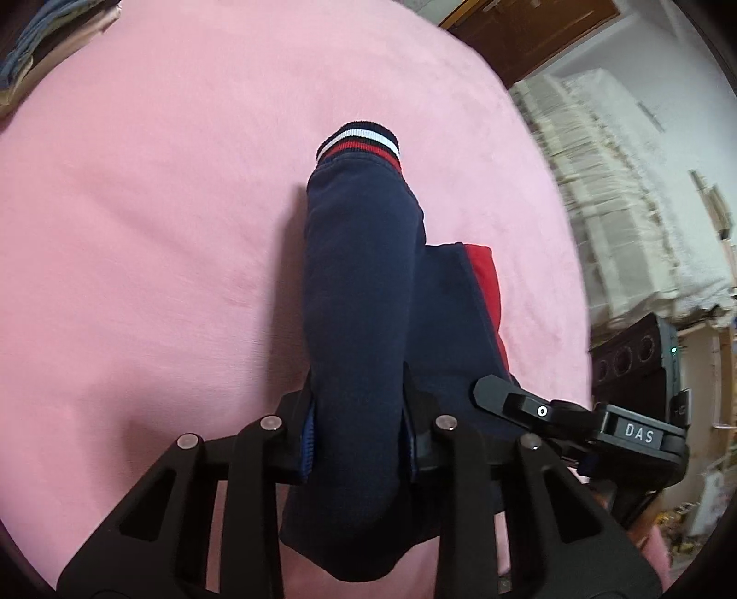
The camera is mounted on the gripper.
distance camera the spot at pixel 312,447 3.3 inches
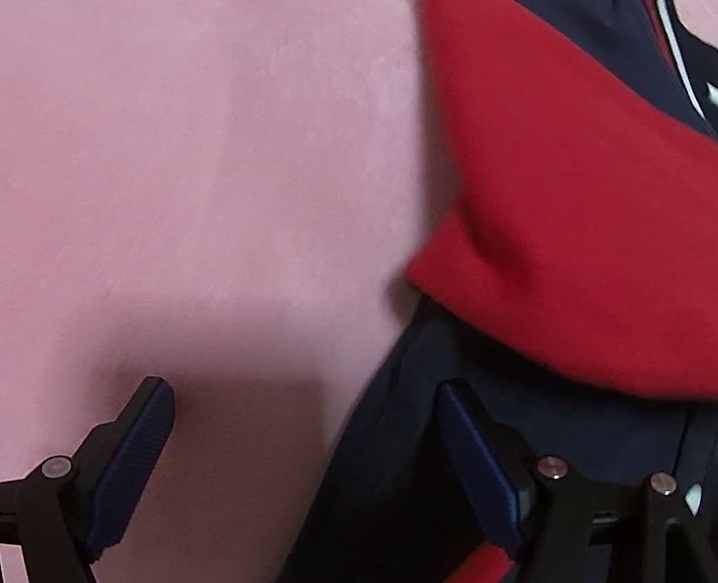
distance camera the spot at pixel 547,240 4.1 inches
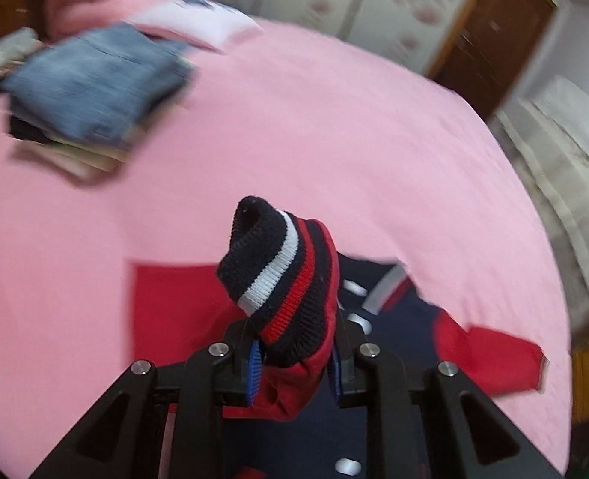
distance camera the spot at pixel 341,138 16.8 inches
